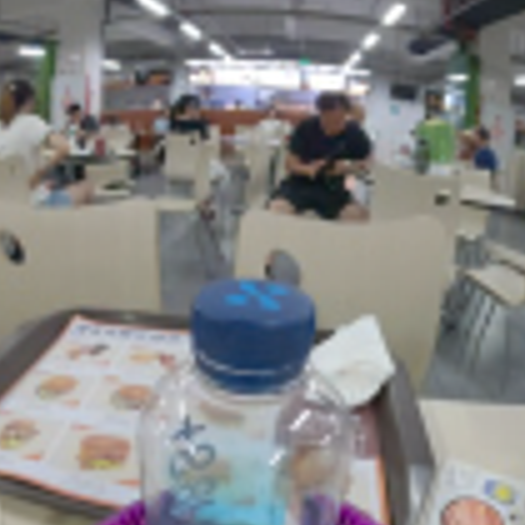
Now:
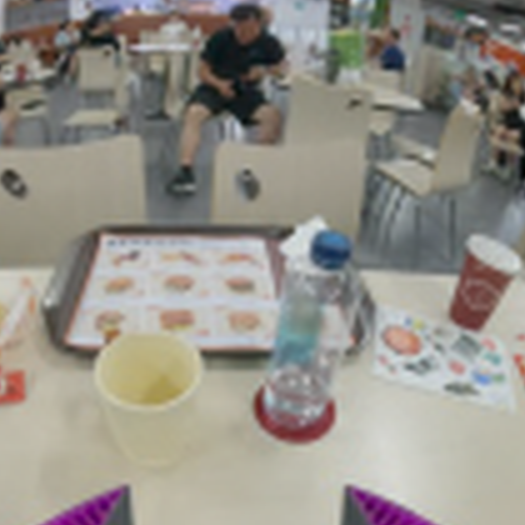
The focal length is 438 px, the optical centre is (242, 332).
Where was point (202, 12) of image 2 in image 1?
[300, 111]
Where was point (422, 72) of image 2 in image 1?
[514, 175]
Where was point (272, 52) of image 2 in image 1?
[359, 146]
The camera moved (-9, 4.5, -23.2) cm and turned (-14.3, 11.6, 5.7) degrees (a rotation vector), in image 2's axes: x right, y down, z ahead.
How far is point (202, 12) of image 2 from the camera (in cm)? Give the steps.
Match in image 1: (300, 111)
Lens distortion: too large to triangulate
Depth ≈ 575.0 cm
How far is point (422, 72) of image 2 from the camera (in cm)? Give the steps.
Match in image 1: (514, 175)
Lens distortion: too large to triangulate
Depth ≈ 519.8 cm
